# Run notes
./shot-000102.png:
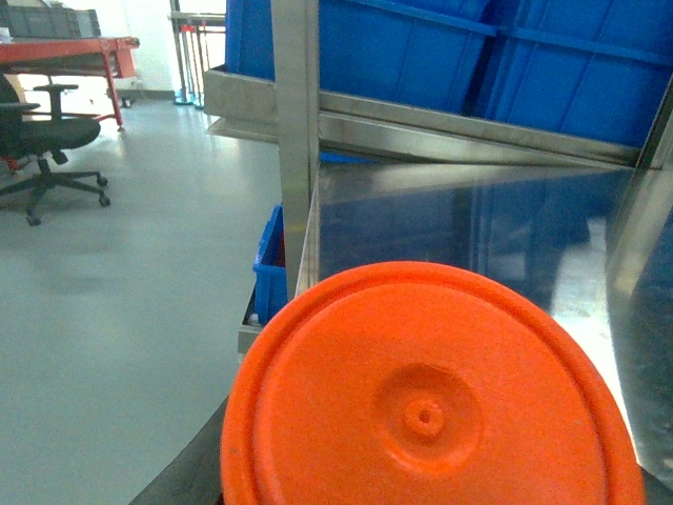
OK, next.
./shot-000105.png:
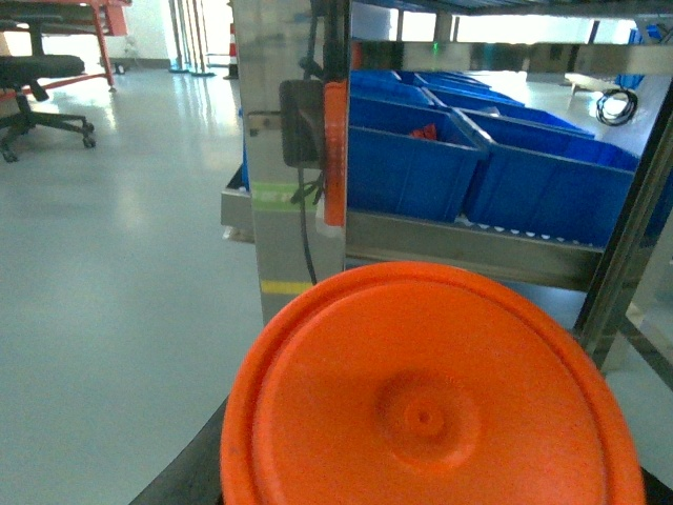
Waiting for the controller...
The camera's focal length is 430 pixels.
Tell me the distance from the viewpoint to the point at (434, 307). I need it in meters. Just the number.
0.070
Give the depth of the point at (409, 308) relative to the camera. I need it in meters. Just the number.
0.070
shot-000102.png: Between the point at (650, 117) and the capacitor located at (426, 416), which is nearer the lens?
capacitor located at (426, 416)
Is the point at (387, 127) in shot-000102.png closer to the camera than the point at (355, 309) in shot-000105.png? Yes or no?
no
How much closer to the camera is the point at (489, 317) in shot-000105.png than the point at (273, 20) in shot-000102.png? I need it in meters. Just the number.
0.525
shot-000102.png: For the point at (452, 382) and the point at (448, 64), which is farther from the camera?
point at (448, 64)
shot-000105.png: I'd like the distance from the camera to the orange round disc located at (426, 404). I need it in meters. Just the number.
0.074
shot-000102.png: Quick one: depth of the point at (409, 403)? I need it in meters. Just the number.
0.069
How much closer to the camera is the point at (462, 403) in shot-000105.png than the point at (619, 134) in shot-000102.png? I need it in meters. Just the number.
0.700
